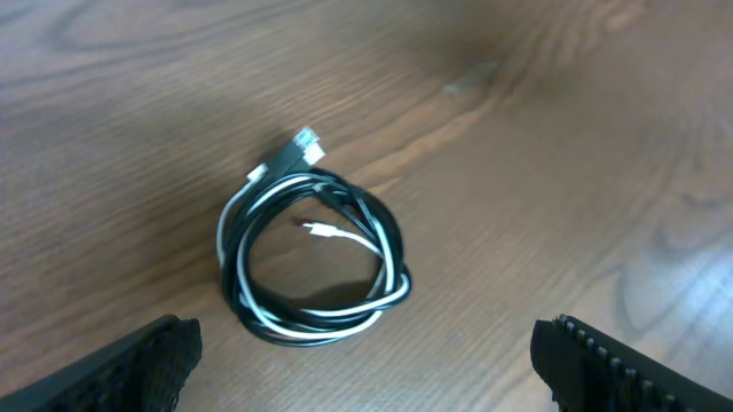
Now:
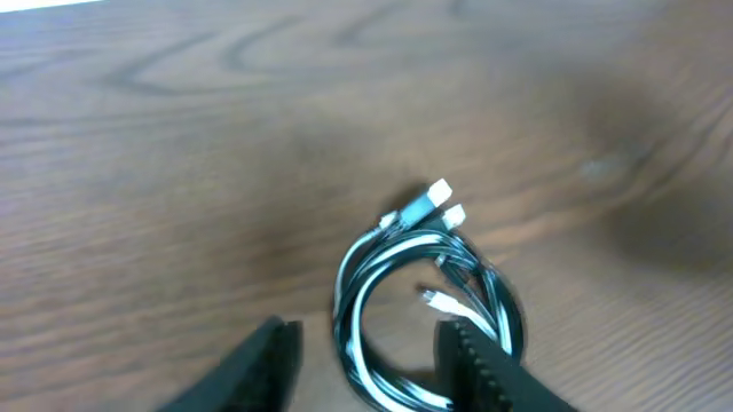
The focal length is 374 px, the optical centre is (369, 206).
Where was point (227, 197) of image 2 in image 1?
[93, 189]
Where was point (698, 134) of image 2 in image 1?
[533, 44]
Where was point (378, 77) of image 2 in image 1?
[232, 35]
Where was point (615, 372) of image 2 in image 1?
[494, 257]
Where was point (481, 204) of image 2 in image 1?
[358, 140]
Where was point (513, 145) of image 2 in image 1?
[378, 81]
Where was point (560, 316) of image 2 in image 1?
[444, 224]
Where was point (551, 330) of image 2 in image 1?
[438, 237]
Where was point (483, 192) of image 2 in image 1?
[358, 130]
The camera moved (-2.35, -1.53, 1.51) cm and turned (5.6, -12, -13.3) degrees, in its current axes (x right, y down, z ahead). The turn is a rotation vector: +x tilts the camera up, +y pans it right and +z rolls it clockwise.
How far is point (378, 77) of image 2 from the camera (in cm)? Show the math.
Same point in image 1: (232, 35)
Lens distortion: small
Corrected for the turn = (232, 35) rotated by (-5.6, 12, 13.3) degrees = (353, 67)
Parallax in x = 353 − 378 = -25 px
Pixels from centre = 353 − 369 = -16 px
Depth = (focal length × move right − pixels from centre × move ahead) / parallax = (374 × (-2.35) − (-16) × 1.51) / (-25) = (-878.9 − (-24.16)) / (-25) = -854.74 / (-25) = 34.2 cm
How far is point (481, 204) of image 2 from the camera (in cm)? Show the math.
Same point in image 1: (358, 140)
Lens distortion: small
Corrected for the turn = (358, 140) rotated by (-5.6, 12, 13.3) degrees = (448, 184)
Parallax in x = 448 − 481 = -33 px
Pixels from centre = 448 − 369 = 79 px
Depth = (focal length × move right − pixels from centre × move ahead) / parallax = (374 × (-2.35) − 79 × 1.51) / (-33) = (-878.9 − 119.29) / (-33) = -998.19 / (-33) = 30.2 cm
